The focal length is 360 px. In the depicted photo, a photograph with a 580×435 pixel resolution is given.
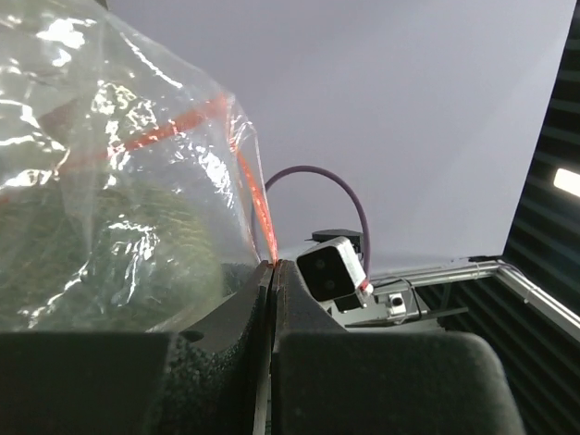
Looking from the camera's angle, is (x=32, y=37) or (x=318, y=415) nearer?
(x=318, y=415)

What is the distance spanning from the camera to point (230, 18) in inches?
25.66

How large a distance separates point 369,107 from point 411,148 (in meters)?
0.144

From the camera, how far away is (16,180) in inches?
6.31

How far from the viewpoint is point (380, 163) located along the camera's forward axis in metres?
0.826

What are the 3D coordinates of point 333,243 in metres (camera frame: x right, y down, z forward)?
(0.034, 0.020, 0.279)

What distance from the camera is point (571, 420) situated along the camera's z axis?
8.068ft

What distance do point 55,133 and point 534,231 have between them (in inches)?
121.42

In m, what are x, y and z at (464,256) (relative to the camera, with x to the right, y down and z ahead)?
(0.490, 0.110, 1.005)

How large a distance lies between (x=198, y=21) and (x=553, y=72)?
763 millimetres

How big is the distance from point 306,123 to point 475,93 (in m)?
0.381

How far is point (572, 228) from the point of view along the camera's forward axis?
7.559ft

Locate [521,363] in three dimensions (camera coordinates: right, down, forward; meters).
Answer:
(1.842, 1.160, 2.825)

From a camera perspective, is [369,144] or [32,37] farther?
[369,144]

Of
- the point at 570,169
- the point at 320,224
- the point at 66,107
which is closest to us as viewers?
the point at 66,107

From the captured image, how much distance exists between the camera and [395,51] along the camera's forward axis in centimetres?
71.8

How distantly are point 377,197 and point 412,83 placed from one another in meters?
0.261

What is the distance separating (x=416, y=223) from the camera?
921 millimetres

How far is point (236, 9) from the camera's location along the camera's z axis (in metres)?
0.648

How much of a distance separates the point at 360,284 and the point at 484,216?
0.818 m

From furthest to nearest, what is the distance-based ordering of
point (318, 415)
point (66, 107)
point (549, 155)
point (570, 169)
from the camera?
point (549, 155), point (570, 169), point (66, 107), point (318, 415)

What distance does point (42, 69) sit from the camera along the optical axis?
17.5 centimetres

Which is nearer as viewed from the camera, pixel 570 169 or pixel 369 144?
pixel 369 144
